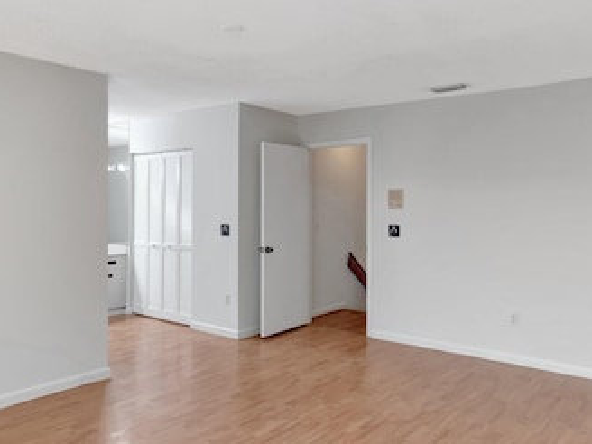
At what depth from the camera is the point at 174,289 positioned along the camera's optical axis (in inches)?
245

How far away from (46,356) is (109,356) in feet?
3.21

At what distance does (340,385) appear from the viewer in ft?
13.7

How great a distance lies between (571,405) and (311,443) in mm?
1958

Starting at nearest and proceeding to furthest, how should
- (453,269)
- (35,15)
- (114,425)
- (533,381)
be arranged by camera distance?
(35,15), (114,425), (533,381), (453,269)

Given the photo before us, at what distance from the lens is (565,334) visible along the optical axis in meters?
4.51

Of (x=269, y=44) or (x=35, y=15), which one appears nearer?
(x=35, y=15)

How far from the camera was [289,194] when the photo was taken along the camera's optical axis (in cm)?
586

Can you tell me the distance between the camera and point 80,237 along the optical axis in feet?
13.4

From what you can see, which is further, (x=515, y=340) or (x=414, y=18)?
(x=515, y=340)

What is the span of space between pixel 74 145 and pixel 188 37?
140 cm

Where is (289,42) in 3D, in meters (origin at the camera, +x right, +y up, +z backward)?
(-0.04, 1.16, -3.40)

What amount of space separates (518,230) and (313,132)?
2495 millimetres

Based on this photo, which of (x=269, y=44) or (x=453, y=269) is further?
(x=453, y=269)

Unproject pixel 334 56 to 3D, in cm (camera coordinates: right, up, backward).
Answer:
(27, 117, -373)

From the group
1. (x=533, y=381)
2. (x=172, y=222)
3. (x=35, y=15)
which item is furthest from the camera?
(x=172, y=222)

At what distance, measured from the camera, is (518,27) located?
314cm

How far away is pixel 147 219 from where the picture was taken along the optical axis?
6.49 m

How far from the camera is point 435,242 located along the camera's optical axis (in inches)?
205

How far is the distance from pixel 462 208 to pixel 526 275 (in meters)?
0.81

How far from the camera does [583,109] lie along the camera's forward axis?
440 centimetres

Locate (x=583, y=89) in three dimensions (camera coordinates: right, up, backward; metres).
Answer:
(2.36, 1.09, -4.39)

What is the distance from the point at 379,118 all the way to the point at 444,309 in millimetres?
2050
